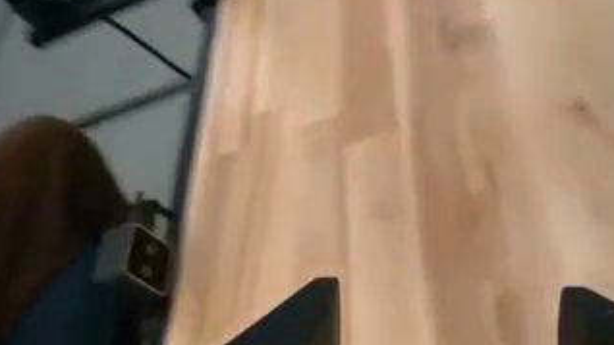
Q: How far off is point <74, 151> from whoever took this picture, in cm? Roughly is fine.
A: Approximately 96 centimeters.
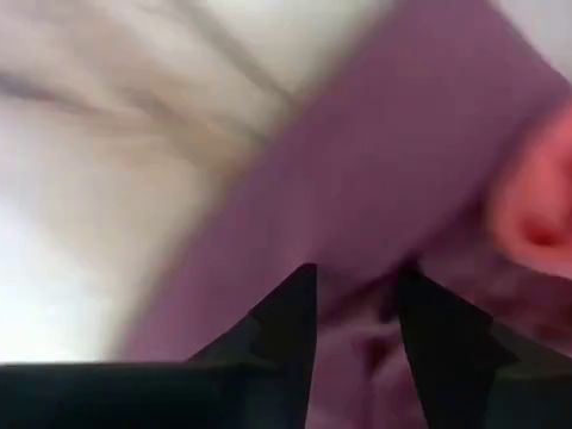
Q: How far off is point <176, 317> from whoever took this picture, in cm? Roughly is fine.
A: Approximately 12 centimeters.
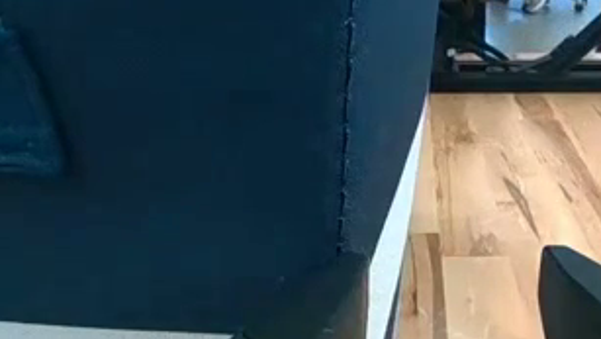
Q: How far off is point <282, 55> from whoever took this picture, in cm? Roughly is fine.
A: Approximately 9 centimeters.
